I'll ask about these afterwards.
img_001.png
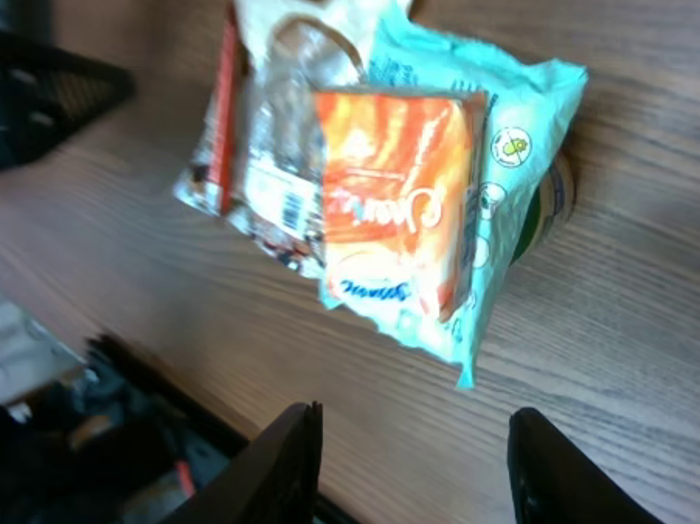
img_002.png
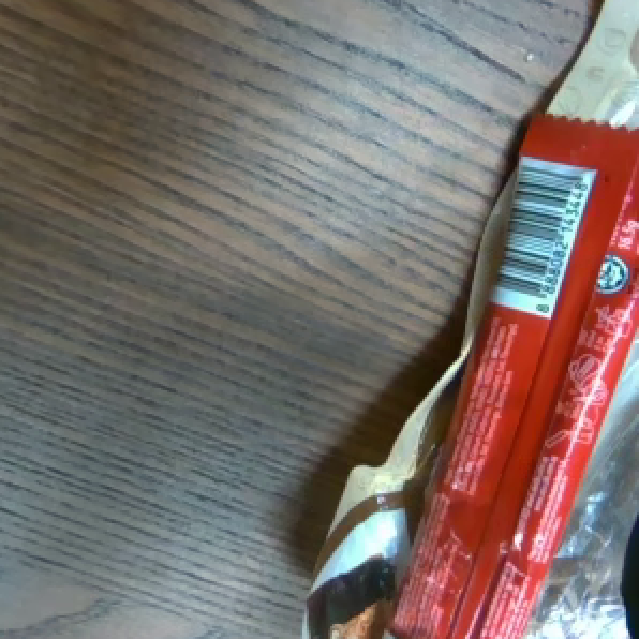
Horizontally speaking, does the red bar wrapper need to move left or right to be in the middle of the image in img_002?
left
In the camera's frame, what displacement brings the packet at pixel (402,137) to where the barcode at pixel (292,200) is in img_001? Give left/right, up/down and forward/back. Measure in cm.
left 7.6; down 0.3; forward 17.3
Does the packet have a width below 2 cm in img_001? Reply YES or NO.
NO
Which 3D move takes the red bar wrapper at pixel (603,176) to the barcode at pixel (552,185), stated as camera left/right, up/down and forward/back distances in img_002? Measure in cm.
left 0.9; down 0.1; forward 0.5
